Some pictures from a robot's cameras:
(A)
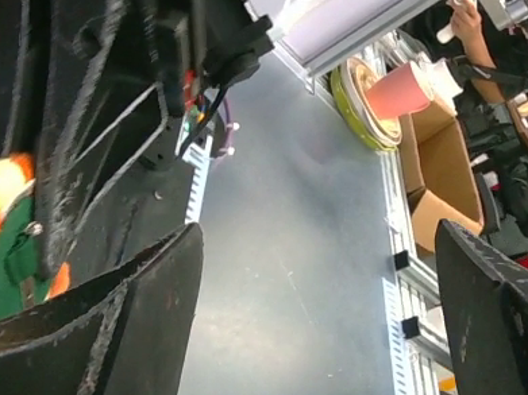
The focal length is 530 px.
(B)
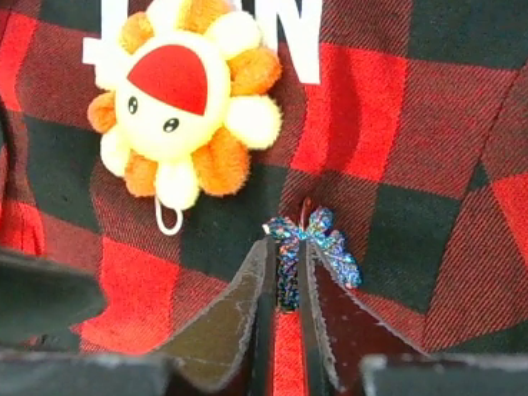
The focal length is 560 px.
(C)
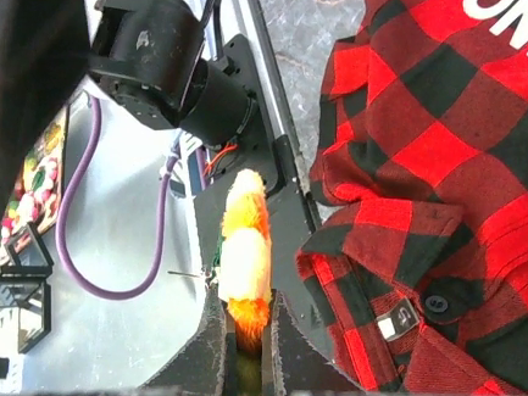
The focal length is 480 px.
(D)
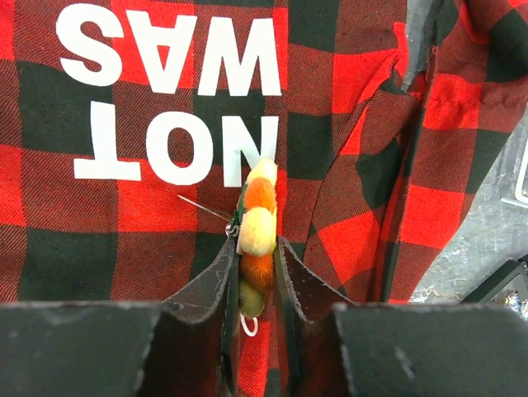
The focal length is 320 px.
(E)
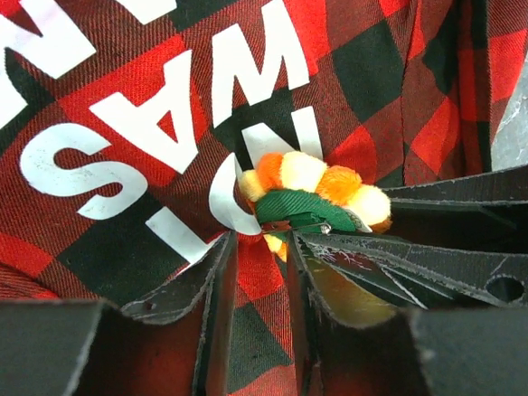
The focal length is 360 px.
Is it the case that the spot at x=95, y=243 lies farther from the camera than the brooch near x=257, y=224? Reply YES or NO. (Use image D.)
YES

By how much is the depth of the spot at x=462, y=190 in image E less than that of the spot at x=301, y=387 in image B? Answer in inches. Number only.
1.6

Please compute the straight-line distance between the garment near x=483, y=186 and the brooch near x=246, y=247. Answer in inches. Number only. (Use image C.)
7.8

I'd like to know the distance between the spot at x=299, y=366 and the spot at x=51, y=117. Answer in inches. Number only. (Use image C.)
4.4

